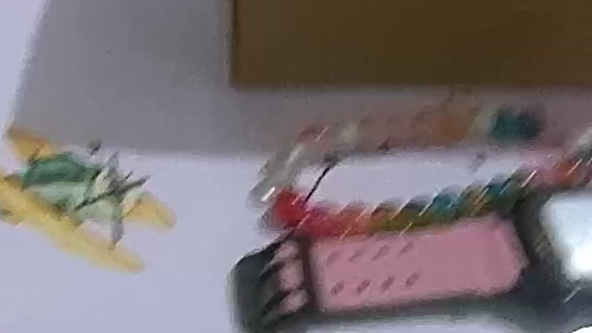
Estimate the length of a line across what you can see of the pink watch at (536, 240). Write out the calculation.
True span: about 3.4 cm
Endpoints: (534, 195), (541, 321)
Apparent span = sqrt((541 - 534)^2 + (321 - 195)^2) = 126 px
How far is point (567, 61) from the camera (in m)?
0.238
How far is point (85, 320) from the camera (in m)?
0.168
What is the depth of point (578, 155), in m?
0.222
